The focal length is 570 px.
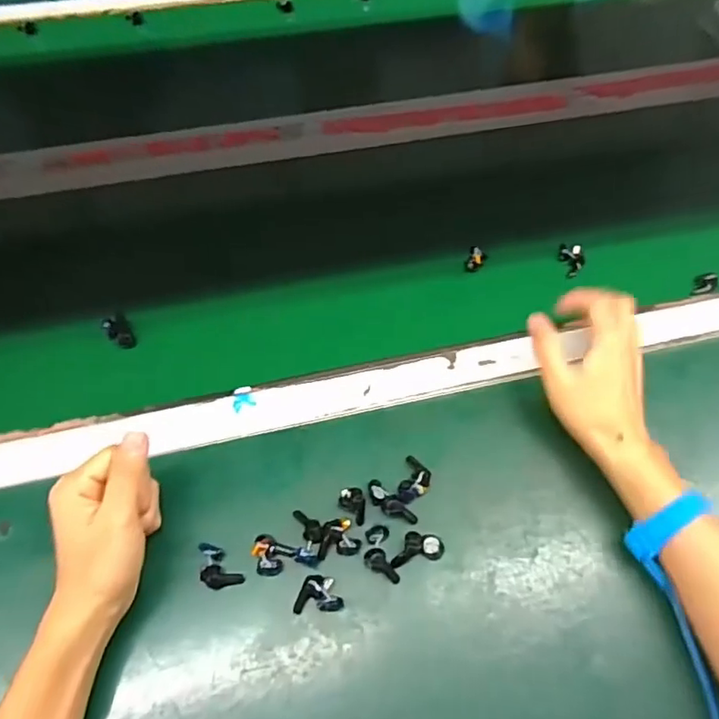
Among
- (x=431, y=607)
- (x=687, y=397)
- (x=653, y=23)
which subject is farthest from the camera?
(x=653, y=23)

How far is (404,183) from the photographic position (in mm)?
860

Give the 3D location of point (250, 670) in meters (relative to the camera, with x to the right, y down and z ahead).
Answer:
(-0.075, 0.215, 0.392)

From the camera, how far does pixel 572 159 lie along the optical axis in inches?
32.69

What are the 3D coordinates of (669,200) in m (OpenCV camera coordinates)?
(0.471, -0.242, 0.863)

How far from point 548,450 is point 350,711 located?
25.0 cm

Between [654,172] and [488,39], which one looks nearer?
[654,172]

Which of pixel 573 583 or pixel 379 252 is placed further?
pixel 379 252

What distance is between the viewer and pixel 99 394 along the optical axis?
0.99 m

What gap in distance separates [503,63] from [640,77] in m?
0.83

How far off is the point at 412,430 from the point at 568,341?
5.80 inches

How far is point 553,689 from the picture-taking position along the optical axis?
0.39 metres

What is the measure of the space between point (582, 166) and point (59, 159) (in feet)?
2.37

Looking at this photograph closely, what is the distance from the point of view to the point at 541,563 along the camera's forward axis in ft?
1.43

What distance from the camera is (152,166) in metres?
0.75

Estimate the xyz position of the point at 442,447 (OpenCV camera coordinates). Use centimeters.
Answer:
(7.0, 7.4, 47.7)

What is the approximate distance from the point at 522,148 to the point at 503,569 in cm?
62.3

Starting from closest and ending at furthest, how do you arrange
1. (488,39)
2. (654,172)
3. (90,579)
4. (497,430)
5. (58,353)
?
(90,579)
(497,430)
(654,172)
(58,353)
(488,39)

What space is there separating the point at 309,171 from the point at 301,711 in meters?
0.68

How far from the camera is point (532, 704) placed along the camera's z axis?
0.39 m

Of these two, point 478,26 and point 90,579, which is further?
point 478,26

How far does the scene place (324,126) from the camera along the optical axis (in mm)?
737

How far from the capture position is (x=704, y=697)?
1.266 feet
